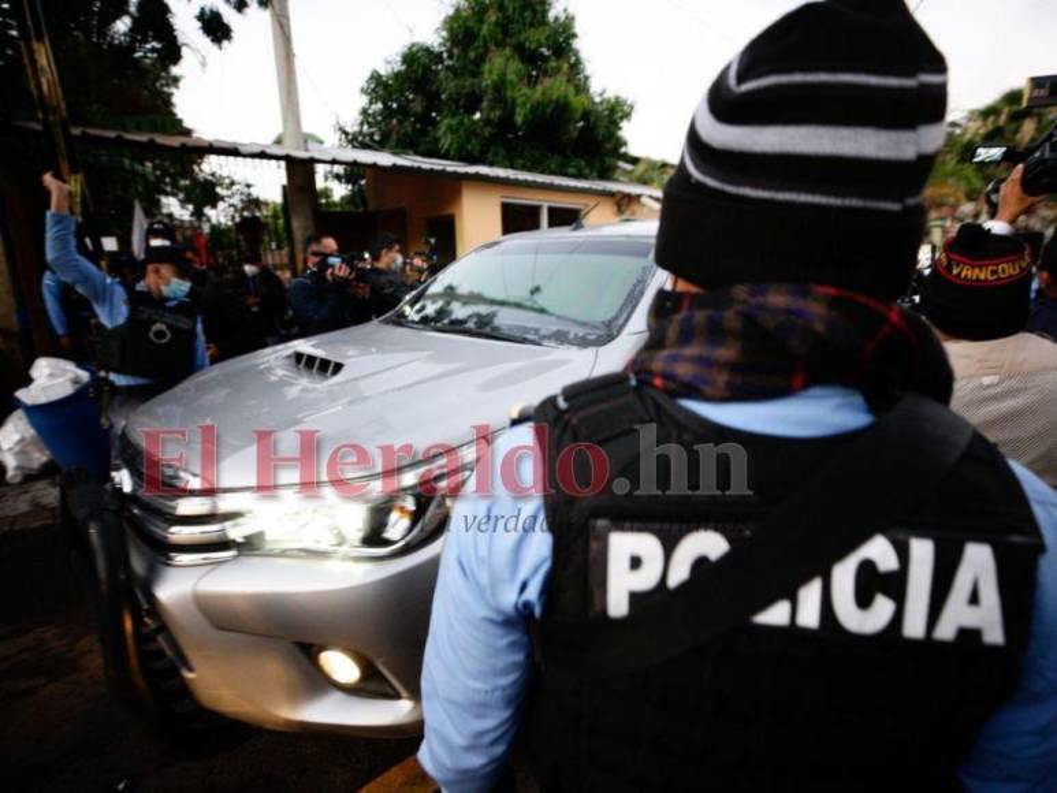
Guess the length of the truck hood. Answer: 1.64 m.
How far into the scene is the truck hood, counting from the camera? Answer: 2.24 m.
